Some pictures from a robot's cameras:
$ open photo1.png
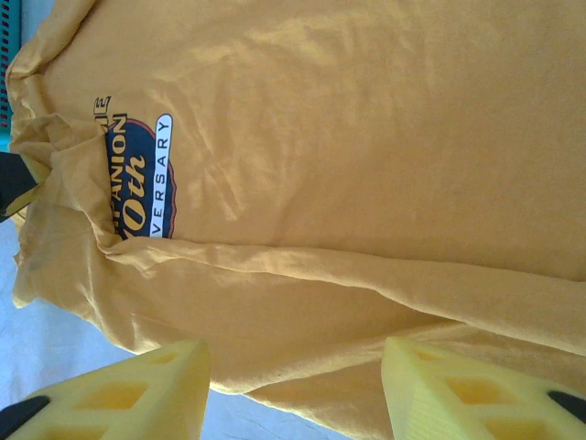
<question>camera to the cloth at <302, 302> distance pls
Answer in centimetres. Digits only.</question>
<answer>23.0</answer>
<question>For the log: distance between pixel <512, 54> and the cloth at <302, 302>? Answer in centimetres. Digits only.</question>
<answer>17.4</answer>
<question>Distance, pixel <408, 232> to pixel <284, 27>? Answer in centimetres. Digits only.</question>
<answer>15.9</answer>
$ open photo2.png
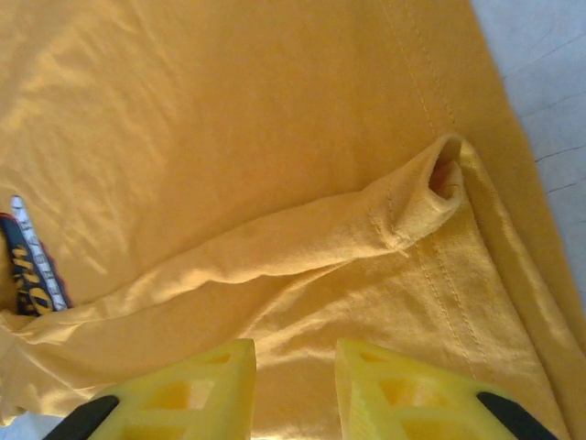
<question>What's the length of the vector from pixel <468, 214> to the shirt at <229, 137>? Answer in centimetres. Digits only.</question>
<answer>10.2</answer>
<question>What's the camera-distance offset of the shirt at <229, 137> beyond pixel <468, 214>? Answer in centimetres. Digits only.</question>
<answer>4.6</answer>
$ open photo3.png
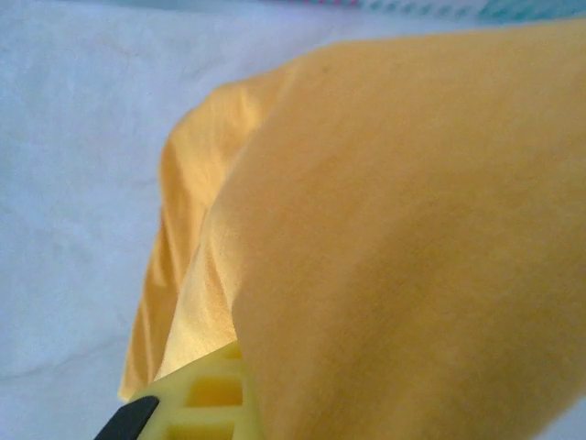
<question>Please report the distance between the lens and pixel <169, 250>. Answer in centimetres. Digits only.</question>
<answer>26.1</answer>
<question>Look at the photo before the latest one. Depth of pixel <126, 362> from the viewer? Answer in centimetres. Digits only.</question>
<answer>25.9</answer>
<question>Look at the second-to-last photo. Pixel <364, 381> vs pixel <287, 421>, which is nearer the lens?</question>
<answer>pixel <364, 381></answer>
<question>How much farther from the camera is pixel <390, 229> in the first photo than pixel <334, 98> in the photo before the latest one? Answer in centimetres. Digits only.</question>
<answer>6.9</answer>
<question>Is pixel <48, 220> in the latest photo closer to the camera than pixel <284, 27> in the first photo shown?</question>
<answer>No.</answer>
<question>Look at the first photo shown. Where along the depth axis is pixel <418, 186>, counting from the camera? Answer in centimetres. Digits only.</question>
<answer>19.2</answer>
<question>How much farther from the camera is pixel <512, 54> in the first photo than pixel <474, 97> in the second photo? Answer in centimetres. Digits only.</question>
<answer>6.2</answer>
